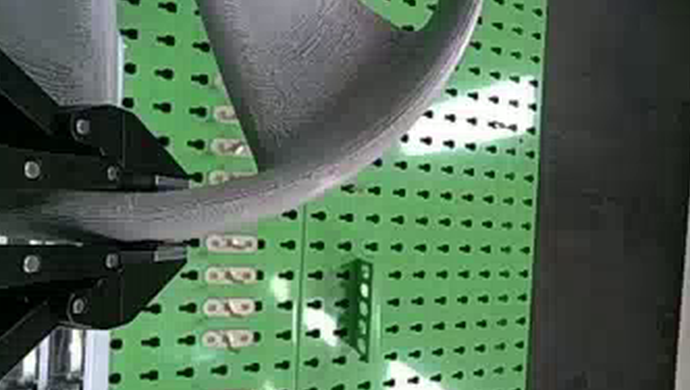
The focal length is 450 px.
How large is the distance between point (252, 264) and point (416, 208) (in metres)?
0.306

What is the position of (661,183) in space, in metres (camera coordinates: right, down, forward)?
(0.837, -0.031, 1.137)

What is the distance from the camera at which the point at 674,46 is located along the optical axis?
3.760 ft

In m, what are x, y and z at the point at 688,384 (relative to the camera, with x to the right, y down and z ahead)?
(0.960, 0.531, 1.166)

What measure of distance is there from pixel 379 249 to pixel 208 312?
297mm

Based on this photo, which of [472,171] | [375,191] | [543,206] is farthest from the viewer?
[543,206]

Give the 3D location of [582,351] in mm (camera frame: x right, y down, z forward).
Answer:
(573, 378, 1029)

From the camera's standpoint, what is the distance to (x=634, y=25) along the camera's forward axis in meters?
1.093

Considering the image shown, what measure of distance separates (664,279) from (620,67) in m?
0.572

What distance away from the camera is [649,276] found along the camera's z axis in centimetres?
112.0

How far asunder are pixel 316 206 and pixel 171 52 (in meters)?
0.316

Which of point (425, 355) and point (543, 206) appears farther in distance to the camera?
point (543, 206)

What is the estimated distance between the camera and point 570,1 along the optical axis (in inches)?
39.97

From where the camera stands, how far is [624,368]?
1.078 meters

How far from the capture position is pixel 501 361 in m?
0.873

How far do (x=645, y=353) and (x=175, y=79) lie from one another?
4.145ft

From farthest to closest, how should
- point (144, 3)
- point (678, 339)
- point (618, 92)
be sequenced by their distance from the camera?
1. point (678, 339)
2. point (618, 92)
3. point (144, 3)

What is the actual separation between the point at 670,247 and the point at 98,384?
4.363ft

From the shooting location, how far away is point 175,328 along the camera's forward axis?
66.8 cm

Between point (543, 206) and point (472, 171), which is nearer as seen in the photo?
point (472, 171)

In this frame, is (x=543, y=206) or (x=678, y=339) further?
(x=678, y=339)

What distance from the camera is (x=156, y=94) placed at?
0.670 metres

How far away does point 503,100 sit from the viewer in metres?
0.886
